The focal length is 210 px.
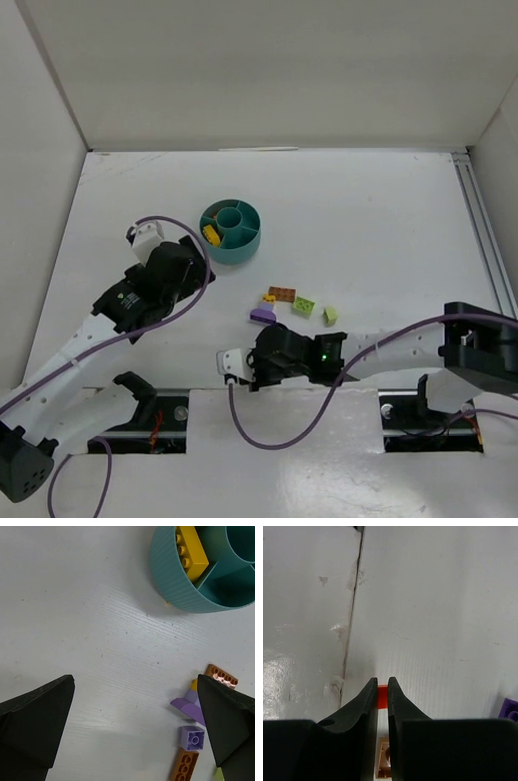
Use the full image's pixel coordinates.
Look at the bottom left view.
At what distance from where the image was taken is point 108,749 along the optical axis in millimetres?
300

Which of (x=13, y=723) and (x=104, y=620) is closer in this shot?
(x=13, y=723)

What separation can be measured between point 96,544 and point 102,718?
23.5 centimetres

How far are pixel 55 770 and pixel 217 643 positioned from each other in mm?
309

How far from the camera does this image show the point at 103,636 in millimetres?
287

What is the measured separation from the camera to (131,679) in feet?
0.992

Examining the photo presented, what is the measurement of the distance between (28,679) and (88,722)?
0.316ft

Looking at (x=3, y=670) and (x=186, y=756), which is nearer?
(x=3, y=670)

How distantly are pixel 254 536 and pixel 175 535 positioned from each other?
0.325 ft

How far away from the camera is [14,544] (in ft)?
0.826

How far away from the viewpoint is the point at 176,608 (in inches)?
12.39

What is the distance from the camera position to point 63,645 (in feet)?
0.899

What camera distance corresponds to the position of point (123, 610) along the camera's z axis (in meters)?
0.293

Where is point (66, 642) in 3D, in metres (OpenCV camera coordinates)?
(-0.079, -0.015, 0.274)

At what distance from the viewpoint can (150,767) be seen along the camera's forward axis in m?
0.320

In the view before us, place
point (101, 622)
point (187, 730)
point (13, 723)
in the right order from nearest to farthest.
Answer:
point (13, 723) → point (101, 622) → point (187, 730)

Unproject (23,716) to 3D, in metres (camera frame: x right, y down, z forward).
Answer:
(-0.044, 0.027, 0.091)
